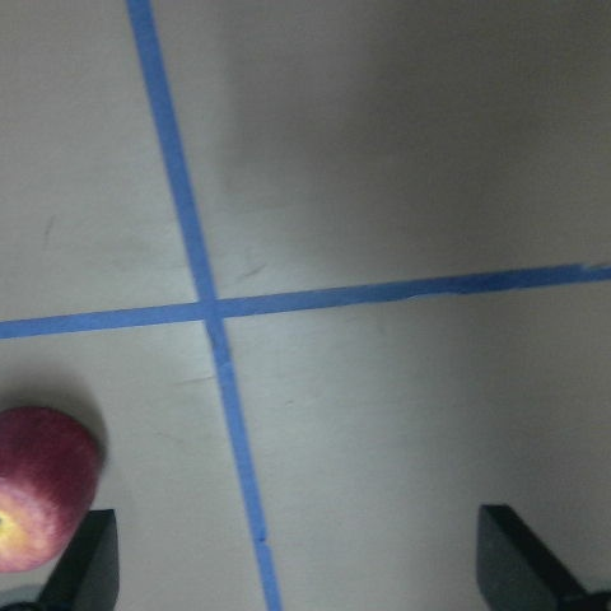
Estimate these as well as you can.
Say whether the red apple seen at column 17, row 490 is left of the gripper. True or false?
=> True.
